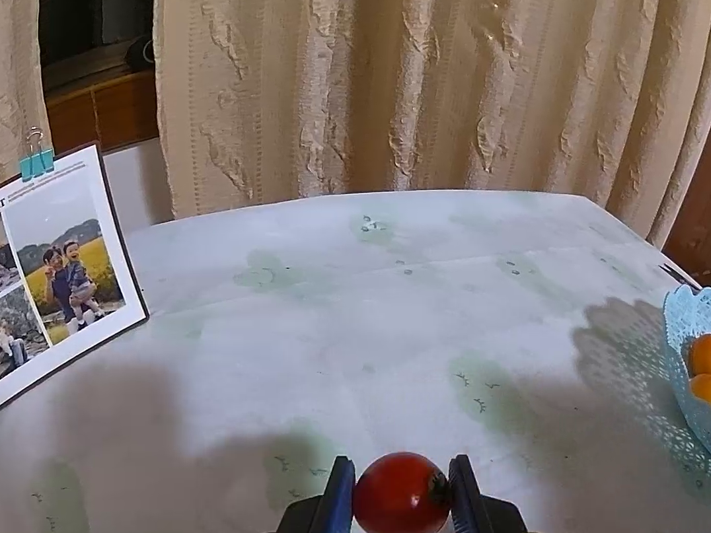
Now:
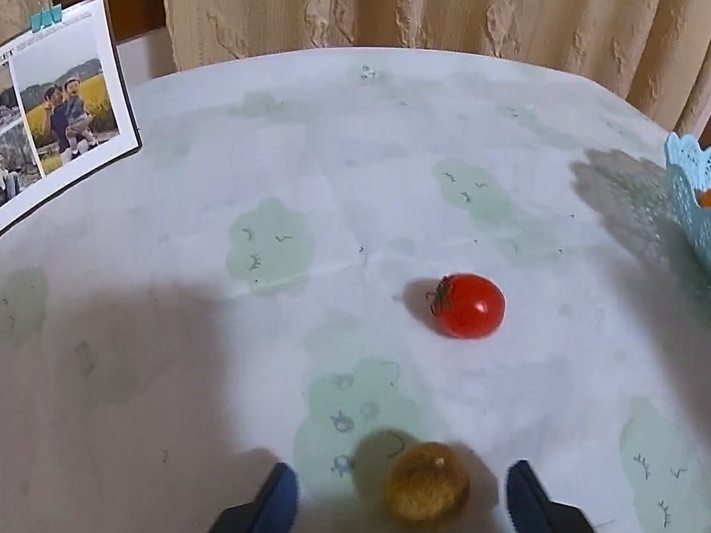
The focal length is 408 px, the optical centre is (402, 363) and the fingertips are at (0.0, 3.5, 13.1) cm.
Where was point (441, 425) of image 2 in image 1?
out of view
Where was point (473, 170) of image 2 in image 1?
[484, 366]
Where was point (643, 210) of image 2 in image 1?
[639, 375]
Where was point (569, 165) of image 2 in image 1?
[570, 335]
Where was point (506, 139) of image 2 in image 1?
[512, 313]
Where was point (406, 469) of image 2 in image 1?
out of view
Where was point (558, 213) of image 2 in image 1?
[563, 407]
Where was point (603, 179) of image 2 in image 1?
[602, 345]
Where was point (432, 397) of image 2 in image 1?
out of view
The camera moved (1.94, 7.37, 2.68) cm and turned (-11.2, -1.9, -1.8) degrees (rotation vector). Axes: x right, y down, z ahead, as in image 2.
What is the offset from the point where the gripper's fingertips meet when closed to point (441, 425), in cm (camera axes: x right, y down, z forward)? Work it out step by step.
Same point in image 1: out of view, so can't triangulate
Depth: about 14.0 cm
Right of the camera = (x - centre x) * depth / focal length = (441 - 402) * 14.0 / 408 = 1.3 cm
Down from the camera = (y - centre y) * depth / focal length = (425 - 363) * 14.0 / 408 = 2.1 cm
From the fingertips = (right, down, depth) - fingertips = (1.3, 2.1, 14.0) - (0.0, 3.5, 13.1) = (1.3, -1.4, 0.9) cm
Would the fingertips close on that exact spot? maybe
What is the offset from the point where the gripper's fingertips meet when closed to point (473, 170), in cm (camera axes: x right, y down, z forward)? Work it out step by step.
Same point in image 1: (484, 366)
Lens distortion: too large to triangulate
Depth: about 23.7 cm
Right of the camera: about 4.6 cm
Down from the camera: about -12.3 cm
From the fingertips = (right, down, depth) - fingertips = (4.6, -12.3, 23.7) - (0.0, 3.5, 13.1) = (4.6, -15.8, 10.6) cm
Would the fingertips close on that exact spot? no
